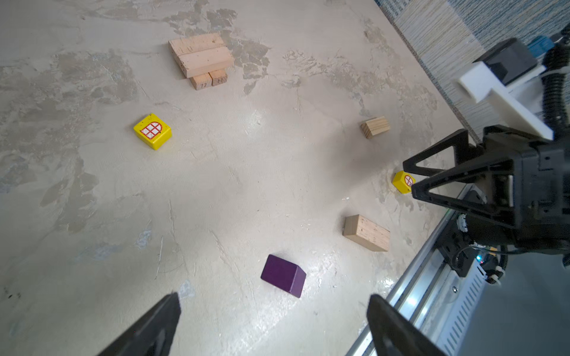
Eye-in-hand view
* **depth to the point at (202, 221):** 24.5 centimetres.
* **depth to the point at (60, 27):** 25.8 centimetres.
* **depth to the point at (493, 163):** 17.7 centimetres.
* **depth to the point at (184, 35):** 31.9 centimetres.
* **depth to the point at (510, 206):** 17.8 centimetres.
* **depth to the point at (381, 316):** 8.3 centimetres.
